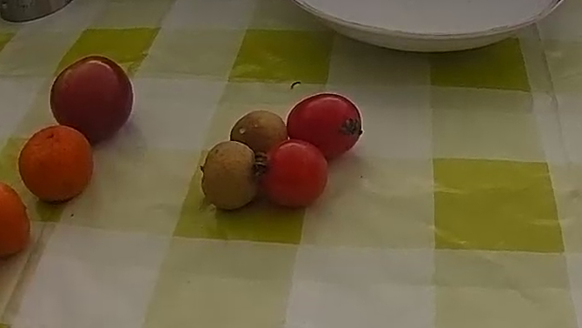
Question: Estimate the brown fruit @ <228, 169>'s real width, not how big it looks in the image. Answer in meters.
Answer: Approx. 0.024 meters.

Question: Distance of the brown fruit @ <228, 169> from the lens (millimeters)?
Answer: Approx. 275 millimeters.

